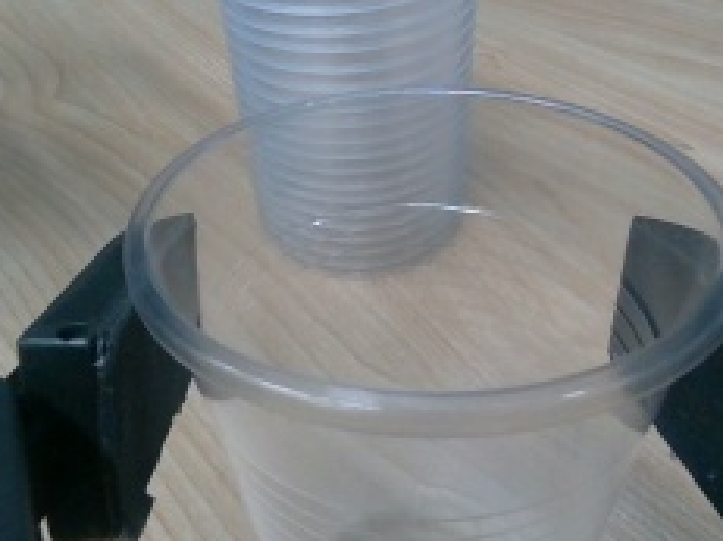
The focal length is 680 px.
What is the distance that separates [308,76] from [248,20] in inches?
0.82

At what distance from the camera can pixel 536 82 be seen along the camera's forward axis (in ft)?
0.97

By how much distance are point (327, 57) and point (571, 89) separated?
0.17 meters

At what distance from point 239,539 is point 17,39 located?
31.7 cm

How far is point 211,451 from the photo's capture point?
0.558 ft

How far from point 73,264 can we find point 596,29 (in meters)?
0.27

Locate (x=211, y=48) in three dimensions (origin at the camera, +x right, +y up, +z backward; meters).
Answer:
(-0.076, 0.112, -0.334)

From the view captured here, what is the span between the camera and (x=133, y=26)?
36.0 centimetres

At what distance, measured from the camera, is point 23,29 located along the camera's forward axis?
0.36 metres

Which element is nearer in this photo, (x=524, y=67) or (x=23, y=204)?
(x=23, y=204)

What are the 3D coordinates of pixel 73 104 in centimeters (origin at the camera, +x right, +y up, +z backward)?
(-13.0, 7.5, -30.0)

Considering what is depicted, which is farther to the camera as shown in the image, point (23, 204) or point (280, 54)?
point (23, 204)

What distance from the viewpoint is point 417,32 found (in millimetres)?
161

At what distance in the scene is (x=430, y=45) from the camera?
16.5cm

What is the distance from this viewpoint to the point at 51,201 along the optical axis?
247 millimetres

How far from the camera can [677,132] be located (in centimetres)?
26.3
